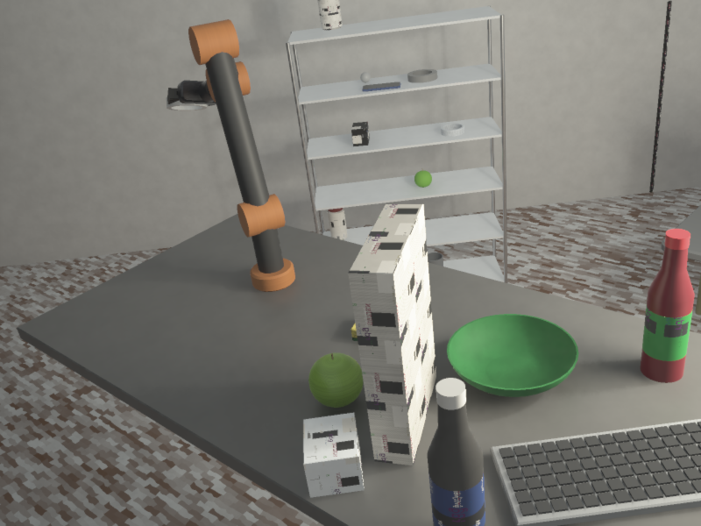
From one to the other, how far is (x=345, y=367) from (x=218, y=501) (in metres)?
1.18

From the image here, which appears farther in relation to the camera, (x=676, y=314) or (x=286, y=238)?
(x=286, y=238)

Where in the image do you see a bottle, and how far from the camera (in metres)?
(455, 462), 0.700 metres

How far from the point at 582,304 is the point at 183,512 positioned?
4.399ft

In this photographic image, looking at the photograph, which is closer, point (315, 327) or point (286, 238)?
point (315, 327)

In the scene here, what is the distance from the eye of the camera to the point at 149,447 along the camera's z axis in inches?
87.12

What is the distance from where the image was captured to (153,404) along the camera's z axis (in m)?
1.09

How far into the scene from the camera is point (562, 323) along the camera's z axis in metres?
1.15

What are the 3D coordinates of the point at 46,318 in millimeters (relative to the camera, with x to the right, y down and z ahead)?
(-629, 115, 1389)

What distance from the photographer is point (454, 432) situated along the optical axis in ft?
2.27

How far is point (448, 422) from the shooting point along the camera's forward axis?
689mm

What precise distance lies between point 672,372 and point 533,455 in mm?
272

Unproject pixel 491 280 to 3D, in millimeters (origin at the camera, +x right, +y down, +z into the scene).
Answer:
(274, 35, 1307)

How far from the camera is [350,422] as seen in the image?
90.7 centimetres

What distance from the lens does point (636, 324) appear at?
112.5 cm

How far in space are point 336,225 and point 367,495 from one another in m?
2.04

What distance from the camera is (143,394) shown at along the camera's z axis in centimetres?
112.2

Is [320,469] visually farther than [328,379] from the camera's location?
No

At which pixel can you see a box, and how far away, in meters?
(395, 330), 0.805 meters
